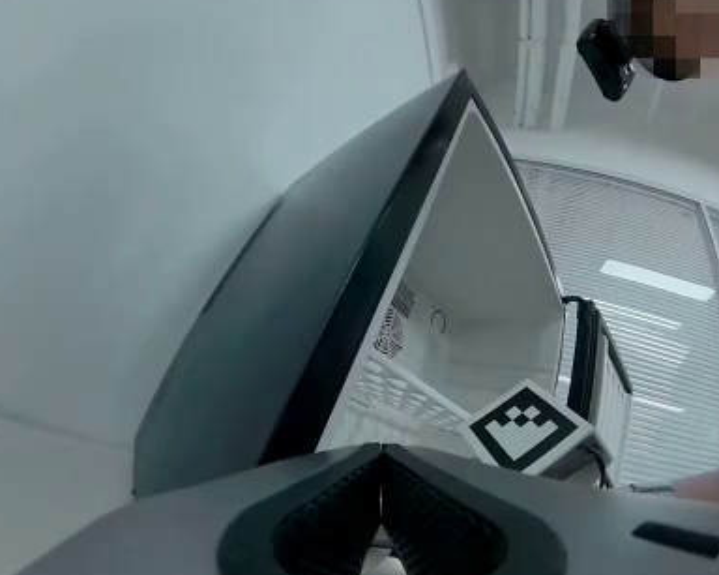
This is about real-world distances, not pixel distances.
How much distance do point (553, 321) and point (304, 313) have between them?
444 mm

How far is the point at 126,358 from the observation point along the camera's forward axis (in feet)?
0.936

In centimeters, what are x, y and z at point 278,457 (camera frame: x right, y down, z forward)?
(-3.1, 6.4, 9.4)

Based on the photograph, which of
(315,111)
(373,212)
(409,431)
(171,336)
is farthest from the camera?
(315,111)

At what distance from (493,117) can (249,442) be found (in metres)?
2.010

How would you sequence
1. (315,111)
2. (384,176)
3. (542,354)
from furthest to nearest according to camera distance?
1. (315,111)
2. (542,354)
3. (384,176)

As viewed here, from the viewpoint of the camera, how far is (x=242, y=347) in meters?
0.168

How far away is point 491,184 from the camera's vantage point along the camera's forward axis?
0.284 meters

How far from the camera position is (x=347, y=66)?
0.564 m

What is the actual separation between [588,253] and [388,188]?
127.3 cm

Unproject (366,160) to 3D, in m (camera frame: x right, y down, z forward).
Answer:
(0.005, -0.104, 0.220)

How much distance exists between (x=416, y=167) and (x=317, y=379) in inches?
5.17

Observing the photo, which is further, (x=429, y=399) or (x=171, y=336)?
(x=171, y=336)

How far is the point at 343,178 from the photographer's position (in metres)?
0.231

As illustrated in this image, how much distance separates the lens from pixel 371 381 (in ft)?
0.826

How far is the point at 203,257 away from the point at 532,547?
425 millimetres

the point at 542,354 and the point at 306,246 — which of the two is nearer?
the point at 306,246

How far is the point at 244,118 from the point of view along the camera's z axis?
38.7 centimetres

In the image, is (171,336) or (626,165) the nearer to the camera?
(171,336)

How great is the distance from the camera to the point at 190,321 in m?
0.357

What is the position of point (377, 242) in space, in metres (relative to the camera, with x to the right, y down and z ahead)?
(0.008, -0.022, 0.136)

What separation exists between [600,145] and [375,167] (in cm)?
180.3

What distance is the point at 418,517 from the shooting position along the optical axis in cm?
7.4
